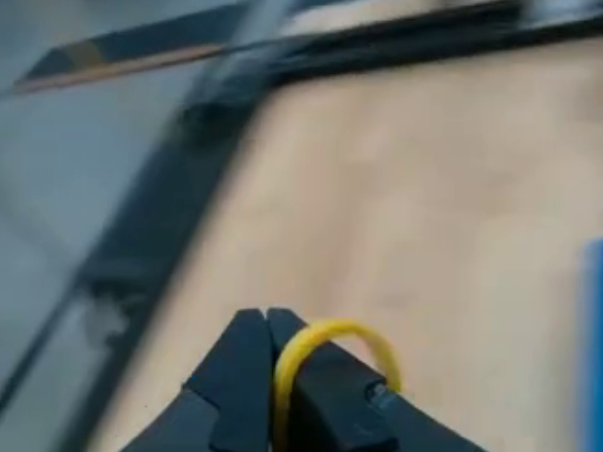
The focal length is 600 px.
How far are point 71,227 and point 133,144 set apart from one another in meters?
0.512

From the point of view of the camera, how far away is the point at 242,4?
323.7 cm

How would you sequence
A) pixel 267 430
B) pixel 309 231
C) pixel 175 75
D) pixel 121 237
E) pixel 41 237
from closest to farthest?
pixel 267 430 → pixel 309 231 → pixel 121 237 → pixel 41 237 → pixel 175 75

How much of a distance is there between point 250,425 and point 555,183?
469 millimetres

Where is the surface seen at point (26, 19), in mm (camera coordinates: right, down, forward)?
(-2114, -1601, 4423)

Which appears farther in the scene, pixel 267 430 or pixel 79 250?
pixel 79 250

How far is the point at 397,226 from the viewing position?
506 millimetres

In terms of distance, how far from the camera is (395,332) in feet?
1.418

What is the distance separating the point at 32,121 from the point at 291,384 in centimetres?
346.3

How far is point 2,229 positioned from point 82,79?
1.219m

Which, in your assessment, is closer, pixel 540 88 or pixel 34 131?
pixel 540 88

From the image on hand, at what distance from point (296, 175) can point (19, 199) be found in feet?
7.791

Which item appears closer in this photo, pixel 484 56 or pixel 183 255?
pixel 183 255

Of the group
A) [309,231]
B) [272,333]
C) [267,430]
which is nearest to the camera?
[267,430]

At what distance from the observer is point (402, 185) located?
53.9cm

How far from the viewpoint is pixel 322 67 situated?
0.706m

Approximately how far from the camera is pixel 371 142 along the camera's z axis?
598 millimetres

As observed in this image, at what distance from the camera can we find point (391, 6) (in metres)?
0.749

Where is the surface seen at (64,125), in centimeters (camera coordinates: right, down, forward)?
(-122.1, -52.0, 297.6)

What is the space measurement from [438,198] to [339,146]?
0.432ft

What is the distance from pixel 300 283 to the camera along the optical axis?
19.33 inches

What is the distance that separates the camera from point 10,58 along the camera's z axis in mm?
3982

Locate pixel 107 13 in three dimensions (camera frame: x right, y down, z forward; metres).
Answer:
(-1.288, -1.408, 3.876)
